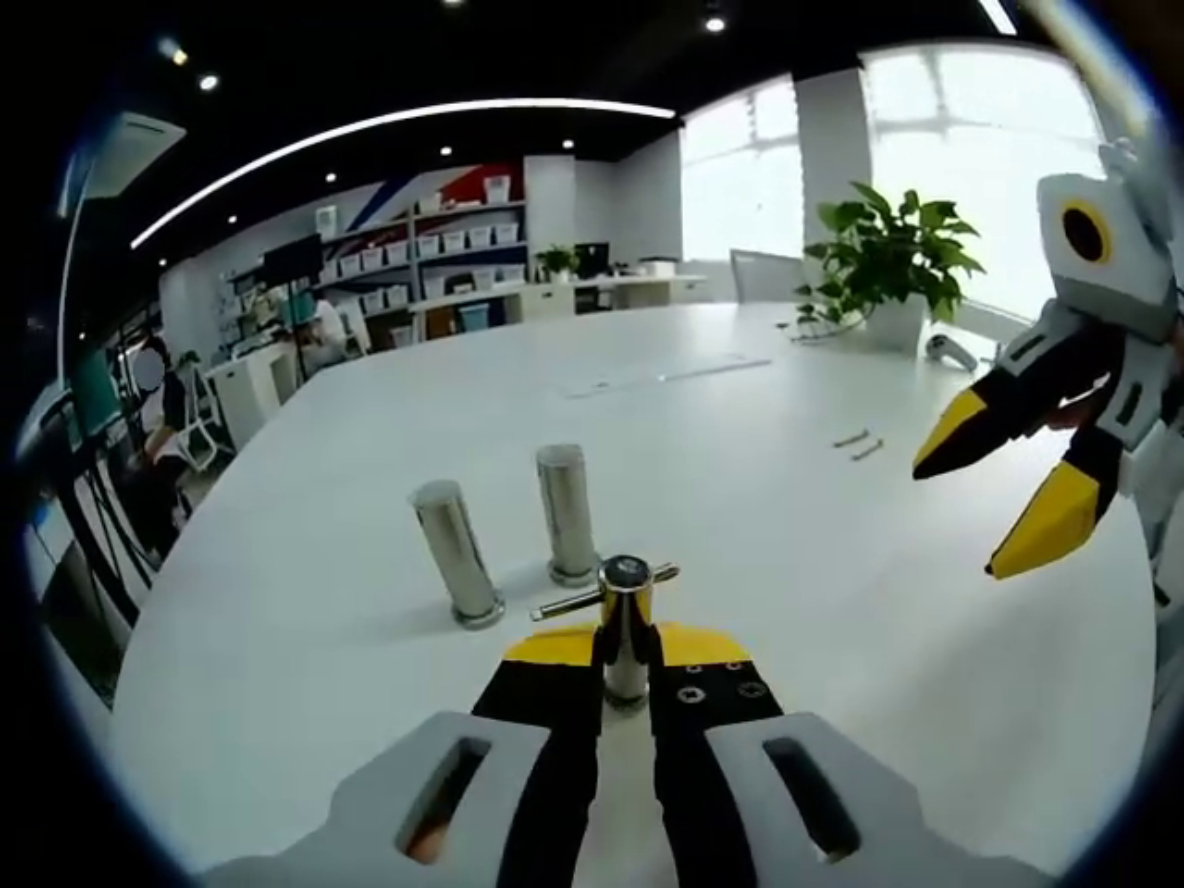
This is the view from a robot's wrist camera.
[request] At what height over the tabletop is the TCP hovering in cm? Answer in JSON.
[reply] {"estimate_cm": 3.1}
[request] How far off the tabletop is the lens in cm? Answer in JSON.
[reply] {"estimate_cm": 13.7}
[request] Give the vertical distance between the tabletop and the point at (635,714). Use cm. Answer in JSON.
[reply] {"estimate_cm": 0.0}
